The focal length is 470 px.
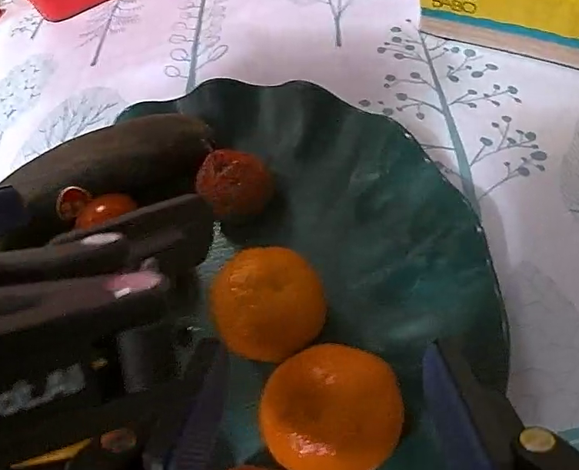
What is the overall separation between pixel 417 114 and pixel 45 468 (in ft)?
0.669

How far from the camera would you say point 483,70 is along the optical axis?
0.702ft

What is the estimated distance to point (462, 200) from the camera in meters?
0.158

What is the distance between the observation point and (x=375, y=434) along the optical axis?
0.126 m

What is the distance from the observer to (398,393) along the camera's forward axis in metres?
0.135

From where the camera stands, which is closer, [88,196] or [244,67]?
[88,196]

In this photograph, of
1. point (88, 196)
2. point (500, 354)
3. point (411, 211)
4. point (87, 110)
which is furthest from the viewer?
point (87, 110)

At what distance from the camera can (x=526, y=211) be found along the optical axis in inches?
7.01

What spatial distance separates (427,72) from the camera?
221 mm

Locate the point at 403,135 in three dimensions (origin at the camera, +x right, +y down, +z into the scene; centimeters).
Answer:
(4.4, -3.9, 17.5)

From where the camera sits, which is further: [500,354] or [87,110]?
[87,110]

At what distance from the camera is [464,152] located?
197 millimetres

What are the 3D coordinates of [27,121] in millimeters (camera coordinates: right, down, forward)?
(-194, -81, 300)

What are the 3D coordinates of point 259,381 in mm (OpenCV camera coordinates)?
(-12, 55, 171)

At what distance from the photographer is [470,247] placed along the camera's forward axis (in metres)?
0.152

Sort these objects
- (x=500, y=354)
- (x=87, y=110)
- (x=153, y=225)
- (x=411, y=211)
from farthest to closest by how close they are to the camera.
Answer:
1. (x=87, y=110)
2. (x=411, y=211)
3. (x=500, y=354)
4. (x=153, y=225)

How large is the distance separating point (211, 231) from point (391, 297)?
0.241 feet

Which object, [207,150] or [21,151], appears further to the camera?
[21,151]

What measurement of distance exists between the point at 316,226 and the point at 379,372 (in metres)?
0.075

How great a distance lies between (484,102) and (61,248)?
19.6 cm

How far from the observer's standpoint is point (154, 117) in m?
0.208

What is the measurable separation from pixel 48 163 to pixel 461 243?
0.183 metres
